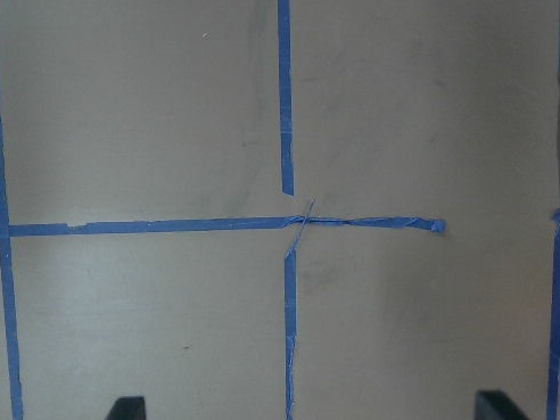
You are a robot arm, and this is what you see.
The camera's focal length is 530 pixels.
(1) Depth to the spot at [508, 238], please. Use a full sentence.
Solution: The spot at [508, 238] is at a depth of 465 millimetres.
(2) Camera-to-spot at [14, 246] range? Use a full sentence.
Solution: The spot at [14, 246] appears at a camera distance of 448 millimetres.
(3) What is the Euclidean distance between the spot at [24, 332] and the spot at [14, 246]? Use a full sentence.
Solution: A straight line from the spot at [24, 332] to the spot at [14, 246] would be 77 millimetres long.
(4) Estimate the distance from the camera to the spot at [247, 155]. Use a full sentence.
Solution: The camera sees the spot at [247, 155] at a depth of 450 millimetres.
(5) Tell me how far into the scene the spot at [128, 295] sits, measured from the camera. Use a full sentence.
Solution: The range from the camera to the spot at [128, 295] is 455 millimetres.
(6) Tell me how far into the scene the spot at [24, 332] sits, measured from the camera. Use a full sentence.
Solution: The depth of the spot at [24, 332] is 454 millimetres.
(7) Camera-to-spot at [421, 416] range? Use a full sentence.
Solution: The spot at [421, 416] is at a depth of 475 millimetres.
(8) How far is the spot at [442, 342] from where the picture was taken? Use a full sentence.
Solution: The distance from the camera to the spot at [442, 342] is 470 millimetres.
